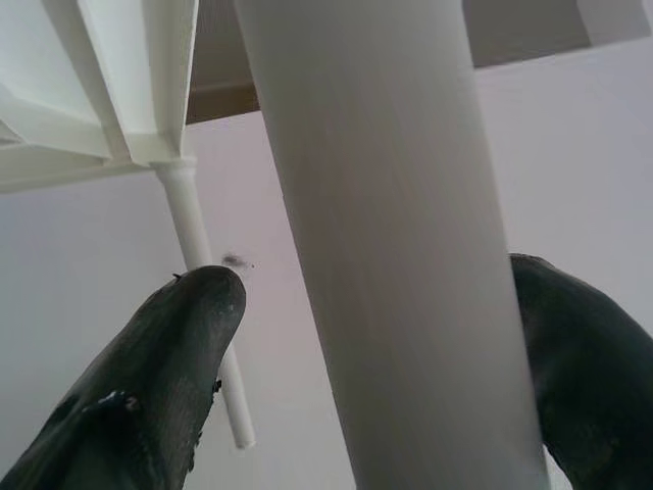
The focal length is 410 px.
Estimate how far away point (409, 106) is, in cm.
6.1
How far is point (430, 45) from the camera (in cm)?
6.1
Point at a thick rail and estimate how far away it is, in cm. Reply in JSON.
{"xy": [378, 203], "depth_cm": 6.1}
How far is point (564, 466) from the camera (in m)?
0.07
